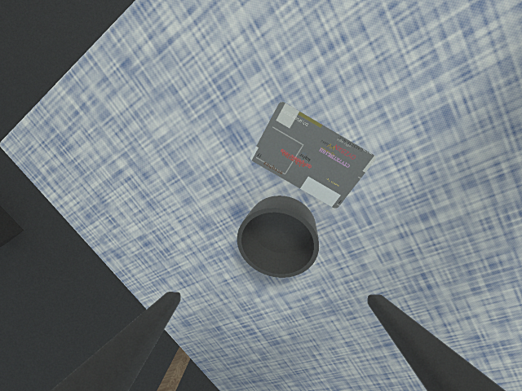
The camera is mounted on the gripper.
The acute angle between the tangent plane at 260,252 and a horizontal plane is 84 degrees.
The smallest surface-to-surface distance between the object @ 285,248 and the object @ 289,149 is 0.010 m.
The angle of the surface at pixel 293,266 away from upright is 4 degrees.
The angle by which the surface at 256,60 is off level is 0 degrees.
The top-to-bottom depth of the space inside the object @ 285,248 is 0.027 m.
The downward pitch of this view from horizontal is 63 degrees.
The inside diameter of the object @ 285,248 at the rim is 0.060 m.
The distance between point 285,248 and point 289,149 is 0.095 m.
